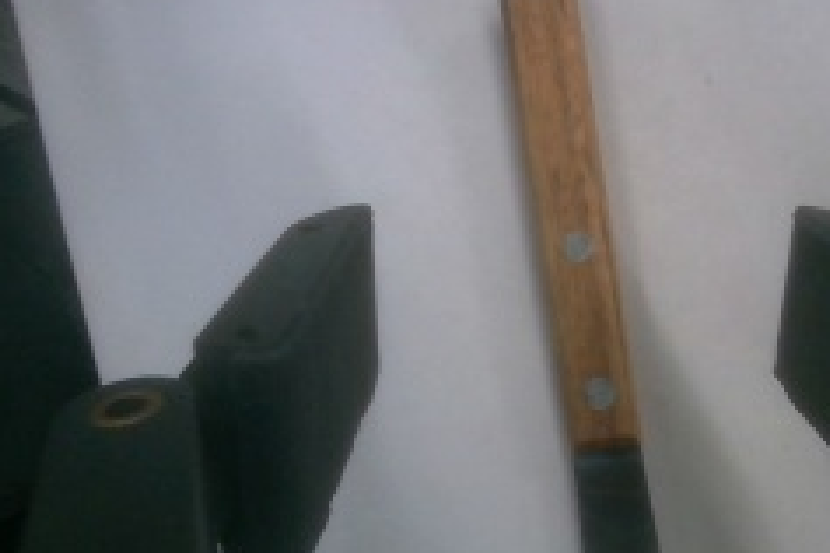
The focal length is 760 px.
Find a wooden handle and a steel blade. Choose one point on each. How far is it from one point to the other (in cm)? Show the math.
Wooden handle: at (565, 190), depth ≈ 14.6 cm
Steel blade: at (625, 537), depth ≈ 13.3 cm
Difference across the image ≈ 6.2 cm
Depth difference = 14.6 − 13.3 = 1.3 cm
Distance = √(difference across the image² + depth difference²) = √(6.2² + 1.3²) = 6.3 cm
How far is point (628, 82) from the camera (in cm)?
16.7
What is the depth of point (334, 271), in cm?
8.5
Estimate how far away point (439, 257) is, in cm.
15.8
